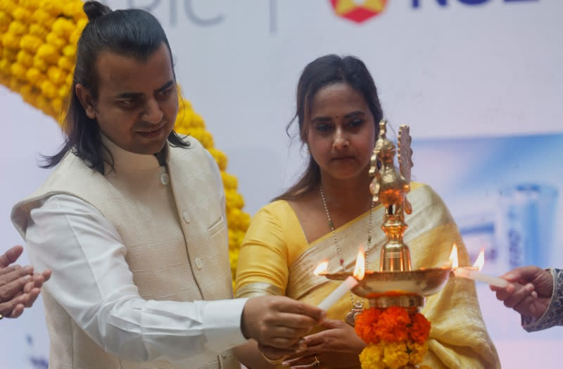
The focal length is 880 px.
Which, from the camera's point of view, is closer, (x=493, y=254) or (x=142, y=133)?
(x=142, y=133)

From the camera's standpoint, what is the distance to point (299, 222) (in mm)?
2998

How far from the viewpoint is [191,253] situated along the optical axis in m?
2.65

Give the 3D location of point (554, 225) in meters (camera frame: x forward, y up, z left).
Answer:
(4.14, -0.19, -1.28)

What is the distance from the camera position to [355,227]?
117 inches

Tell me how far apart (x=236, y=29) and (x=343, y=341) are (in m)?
2.26

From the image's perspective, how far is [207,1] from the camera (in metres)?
4.42

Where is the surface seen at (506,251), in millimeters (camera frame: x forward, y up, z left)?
(4148, -316, -1058)

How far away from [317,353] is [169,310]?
563 mm

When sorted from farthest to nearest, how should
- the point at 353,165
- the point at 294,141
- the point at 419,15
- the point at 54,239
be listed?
the point at 419,15 → the point at 294,141 → the point at 353,165 → the point at 54,239

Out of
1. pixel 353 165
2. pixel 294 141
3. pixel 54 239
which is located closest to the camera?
pixel 54 239

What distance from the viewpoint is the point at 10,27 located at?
3.72 m

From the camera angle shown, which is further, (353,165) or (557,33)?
(557,33)

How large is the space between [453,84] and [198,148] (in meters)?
1.72

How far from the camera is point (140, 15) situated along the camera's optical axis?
8.39 feet

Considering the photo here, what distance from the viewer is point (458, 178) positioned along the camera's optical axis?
14.0 ft

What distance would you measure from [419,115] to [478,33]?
1.57ft

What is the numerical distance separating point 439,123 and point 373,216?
137 centimetres

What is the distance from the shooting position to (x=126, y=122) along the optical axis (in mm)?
2439

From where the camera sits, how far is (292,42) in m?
4.38

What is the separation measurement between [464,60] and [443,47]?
0.12 m

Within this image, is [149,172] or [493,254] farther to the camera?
[493,254]

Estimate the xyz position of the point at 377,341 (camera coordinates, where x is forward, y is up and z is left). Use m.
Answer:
(2.00, -0.35, -0.22)
